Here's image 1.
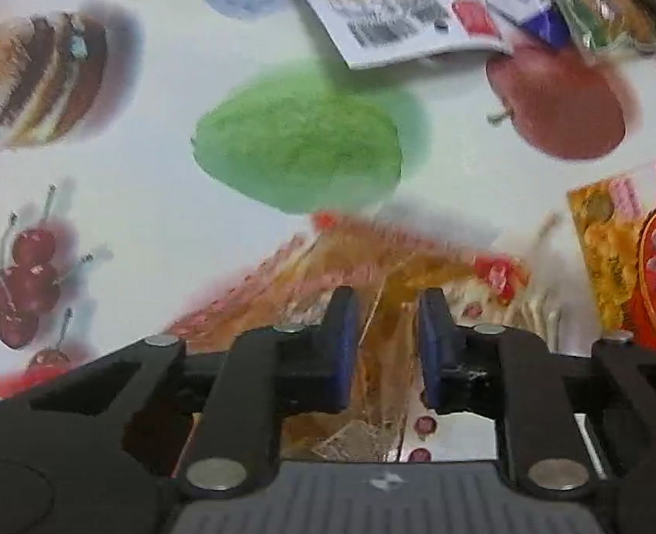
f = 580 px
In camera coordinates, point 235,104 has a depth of 25.6 cm.
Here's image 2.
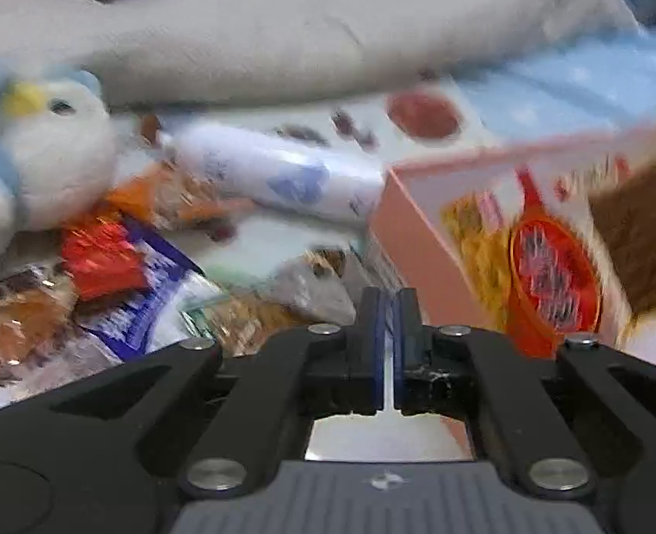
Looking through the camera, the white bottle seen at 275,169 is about 47.8 cm away.
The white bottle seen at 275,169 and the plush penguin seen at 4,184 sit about 22.2 cm from each other.
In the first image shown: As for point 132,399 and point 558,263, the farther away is point 558,263.
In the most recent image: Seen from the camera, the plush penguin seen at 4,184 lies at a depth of 36.7 cm.
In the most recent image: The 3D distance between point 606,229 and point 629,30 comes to 94.3 cm.
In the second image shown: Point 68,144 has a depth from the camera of 39.8 cm.
